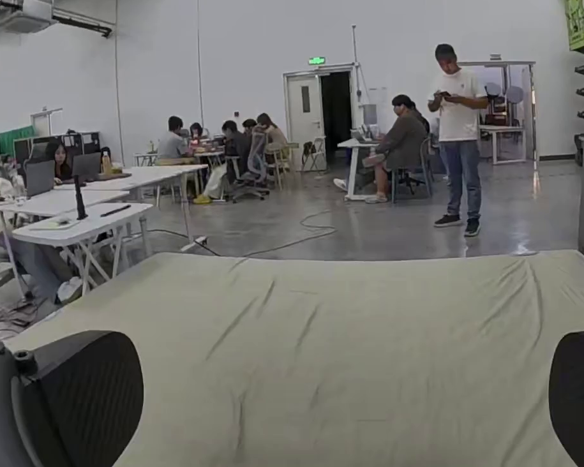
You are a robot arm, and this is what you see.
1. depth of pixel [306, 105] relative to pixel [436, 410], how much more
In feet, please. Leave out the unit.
20.9
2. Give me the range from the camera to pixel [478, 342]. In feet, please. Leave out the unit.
2.8
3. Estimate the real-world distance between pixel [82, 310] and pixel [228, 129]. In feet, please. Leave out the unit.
14.2
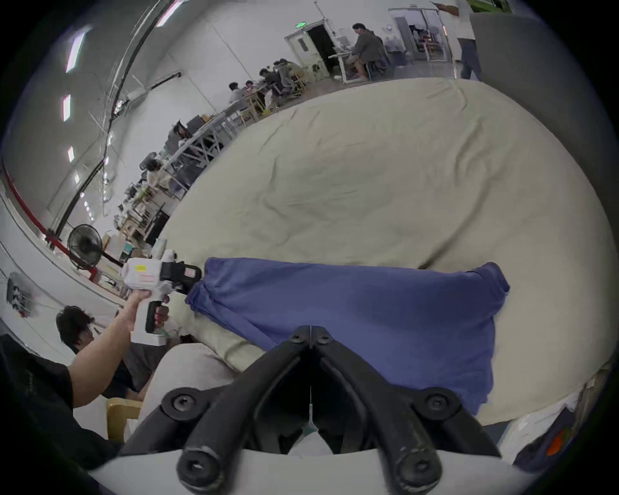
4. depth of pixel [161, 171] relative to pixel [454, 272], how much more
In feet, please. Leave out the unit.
5.4
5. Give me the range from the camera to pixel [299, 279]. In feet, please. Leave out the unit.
0.9
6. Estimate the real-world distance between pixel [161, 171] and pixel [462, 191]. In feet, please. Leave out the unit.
9.7
